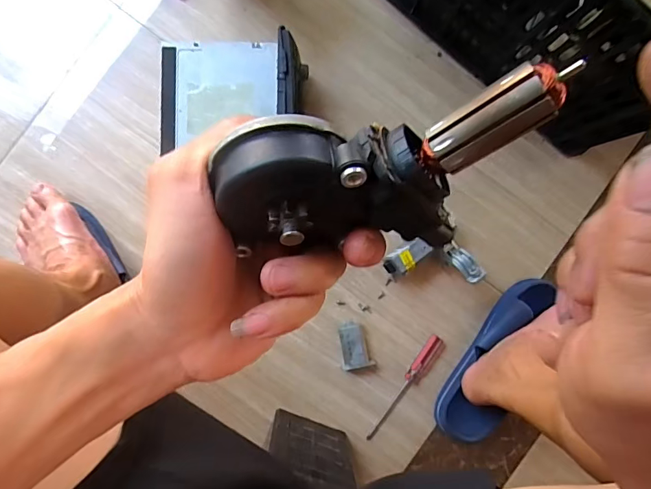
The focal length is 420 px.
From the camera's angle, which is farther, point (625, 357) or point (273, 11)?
point (273, 11)

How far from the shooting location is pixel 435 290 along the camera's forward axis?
0.676 metres

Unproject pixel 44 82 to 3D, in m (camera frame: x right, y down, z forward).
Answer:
(-0.432, -0.249, 0.648)

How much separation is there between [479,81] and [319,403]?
0.570 metres

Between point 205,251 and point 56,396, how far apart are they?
90mm

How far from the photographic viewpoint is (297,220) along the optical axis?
0.555 feet

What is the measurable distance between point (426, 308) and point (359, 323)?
112 millimetres

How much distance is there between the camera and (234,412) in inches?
26.77

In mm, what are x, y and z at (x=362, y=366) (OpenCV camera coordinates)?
(57, 190, 656)

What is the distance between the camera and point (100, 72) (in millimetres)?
658

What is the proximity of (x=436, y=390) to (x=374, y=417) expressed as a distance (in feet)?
0.362

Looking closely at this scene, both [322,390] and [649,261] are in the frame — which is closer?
[649,261]

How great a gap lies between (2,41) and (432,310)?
783mm

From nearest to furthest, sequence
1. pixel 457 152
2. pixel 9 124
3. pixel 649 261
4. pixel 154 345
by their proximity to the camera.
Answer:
pixel 649 261 < pixel 457 152 < pixel 154 345 < pixel 9 124

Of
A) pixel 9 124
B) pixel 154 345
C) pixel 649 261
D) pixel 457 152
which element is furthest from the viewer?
pixel 9 124

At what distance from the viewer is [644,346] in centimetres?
11.4

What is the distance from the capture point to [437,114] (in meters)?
0.665

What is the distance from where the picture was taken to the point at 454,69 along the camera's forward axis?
666 mm

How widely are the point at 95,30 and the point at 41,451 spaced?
66.2cm

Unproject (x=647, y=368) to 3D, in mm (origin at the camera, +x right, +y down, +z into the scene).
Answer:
(87, 33, 114)

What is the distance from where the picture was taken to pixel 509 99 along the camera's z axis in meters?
0.146

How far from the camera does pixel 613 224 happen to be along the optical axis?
122 millimetres

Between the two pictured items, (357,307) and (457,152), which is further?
(357,307)
